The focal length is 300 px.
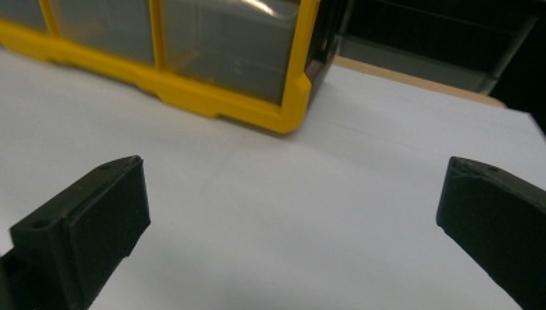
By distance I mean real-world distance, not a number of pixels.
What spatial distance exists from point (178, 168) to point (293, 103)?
0.316ft

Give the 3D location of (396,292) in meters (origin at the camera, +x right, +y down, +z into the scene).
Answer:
(0.067, 0.075, 0.161)

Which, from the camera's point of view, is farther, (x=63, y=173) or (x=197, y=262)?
(x=63, y=173)

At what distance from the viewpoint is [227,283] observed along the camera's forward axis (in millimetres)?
152

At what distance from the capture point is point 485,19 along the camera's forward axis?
46.19 inches

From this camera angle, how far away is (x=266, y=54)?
0.734ft

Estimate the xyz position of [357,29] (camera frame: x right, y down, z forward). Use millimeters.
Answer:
(399, -590, 1408)

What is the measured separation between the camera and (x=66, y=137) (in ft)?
0.71

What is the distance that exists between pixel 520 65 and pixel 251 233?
149.2cm

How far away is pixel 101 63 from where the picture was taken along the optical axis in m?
0.27

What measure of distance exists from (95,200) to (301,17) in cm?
17.1

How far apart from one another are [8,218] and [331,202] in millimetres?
192

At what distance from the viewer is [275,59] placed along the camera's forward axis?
224 millimetres

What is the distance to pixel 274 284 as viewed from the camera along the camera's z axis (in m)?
0.15

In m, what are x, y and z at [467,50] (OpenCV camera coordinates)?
(0.808, -0.436, 1.247)

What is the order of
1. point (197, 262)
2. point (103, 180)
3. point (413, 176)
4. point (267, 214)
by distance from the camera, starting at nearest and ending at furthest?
point (103, 180) < point (197, 262) < point (267, 214) < point (413, 176)

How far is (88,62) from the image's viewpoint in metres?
0.28

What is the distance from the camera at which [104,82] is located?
285 mm

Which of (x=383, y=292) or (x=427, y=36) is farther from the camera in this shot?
(x=427, y=36)

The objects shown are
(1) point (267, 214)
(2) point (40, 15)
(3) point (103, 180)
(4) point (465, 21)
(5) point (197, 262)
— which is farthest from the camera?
(4) point (465, 21)

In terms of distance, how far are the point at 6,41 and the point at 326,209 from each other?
0.36 meters

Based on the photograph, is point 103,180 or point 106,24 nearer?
point 103,180

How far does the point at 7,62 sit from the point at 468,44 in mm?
1474
